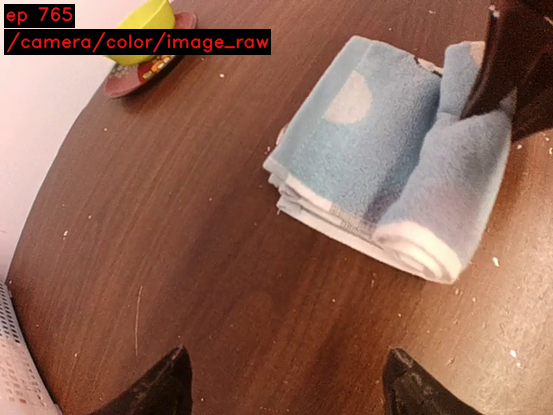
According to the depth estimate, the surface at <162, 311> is 19 cm from the camera.
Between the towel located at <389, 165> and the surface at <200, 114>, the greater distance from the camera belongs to the surface at <200, 114>.
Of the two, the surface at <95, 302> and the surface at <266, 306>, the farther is the surface at <95, 302>.
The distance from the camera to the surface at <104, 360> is 20 cm.
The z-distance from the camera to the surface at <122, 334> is 20 cm.
